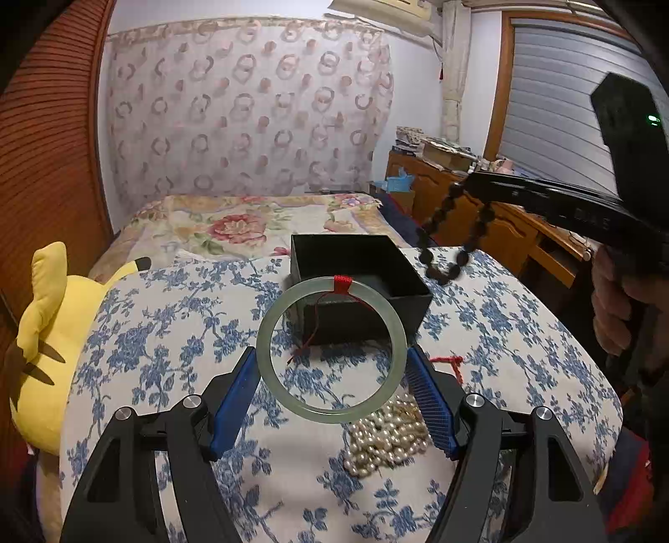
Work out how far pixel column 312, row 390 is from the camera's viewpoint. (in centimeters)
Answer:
It's 20.8 centimeters away.
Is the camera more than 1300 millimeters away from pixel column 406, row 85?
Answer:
yep
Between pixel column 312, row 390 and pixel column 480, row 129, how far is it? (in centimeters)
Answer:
Close to 225.0 centimeters.
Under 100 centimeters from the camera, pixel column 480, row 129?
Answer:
nope
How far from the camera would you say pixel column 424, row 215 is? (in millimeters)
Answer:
1836 millimeters, roughly.
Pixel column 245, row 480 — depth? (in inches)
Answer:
5.3 inches, roughly.
